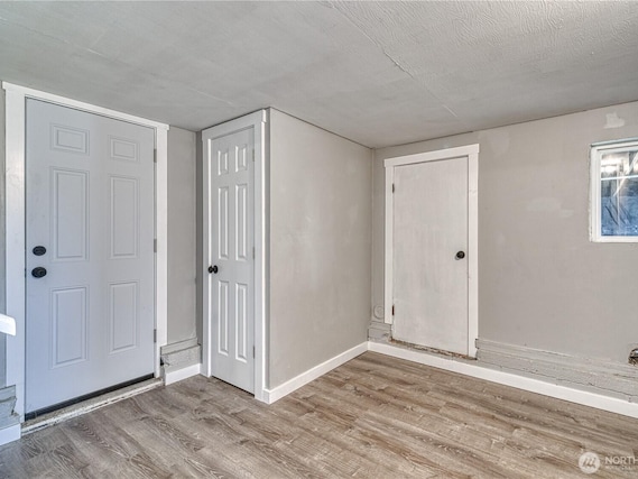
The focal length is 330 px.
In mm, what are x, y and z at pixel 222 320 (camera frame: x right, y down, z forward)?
(-851, 713, 2915)

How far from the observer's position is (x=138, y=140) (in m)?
2.75

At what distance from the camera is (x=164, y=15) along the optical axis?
56.9 inches

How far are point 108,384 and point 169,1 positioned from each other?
8.64 ft

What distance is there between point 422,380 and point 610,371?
1.36 meters

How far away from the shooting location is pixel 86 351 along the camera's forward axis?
2471mm

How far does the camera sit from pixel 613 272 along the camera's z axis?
2.41m

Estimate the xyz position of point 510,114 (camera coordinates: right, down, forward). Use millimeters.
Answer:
(1537, -997, 2614)

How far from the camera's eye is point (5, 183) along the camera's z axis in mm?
2113

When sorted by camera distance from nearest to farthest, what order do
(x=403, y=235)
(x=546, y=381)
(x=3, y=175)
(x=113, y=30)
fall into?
1. (x=113, y=30)
2. (x=3, y=175)
3. (x=546, y=381)
4. (x=403, y=235)

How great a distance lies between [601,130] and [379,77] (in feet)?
5.93

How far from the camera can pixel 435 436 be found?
6.83 ft

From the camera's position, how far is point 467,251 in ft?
10.1

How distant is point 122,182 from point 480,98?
2.79 meters

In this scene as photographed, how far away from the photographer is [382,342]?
3619 mm

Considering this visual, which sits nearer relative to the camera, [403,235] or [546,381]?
[546,381]

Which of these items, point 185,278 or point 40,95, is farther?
point 185,278

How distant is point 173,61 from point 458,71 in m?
1.64

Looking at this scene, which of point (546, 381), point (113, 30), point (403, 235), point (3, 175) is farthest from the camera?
point (403, 235)

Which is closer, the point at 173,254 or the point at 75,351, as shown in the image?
the point at 75,351

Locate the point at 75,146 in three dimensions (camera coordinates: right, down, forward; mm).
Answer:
(-1774, -679, 2420)

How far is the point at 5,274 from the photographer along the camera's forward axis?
211 cm

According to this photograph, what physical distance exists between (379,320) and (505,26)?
288 cm
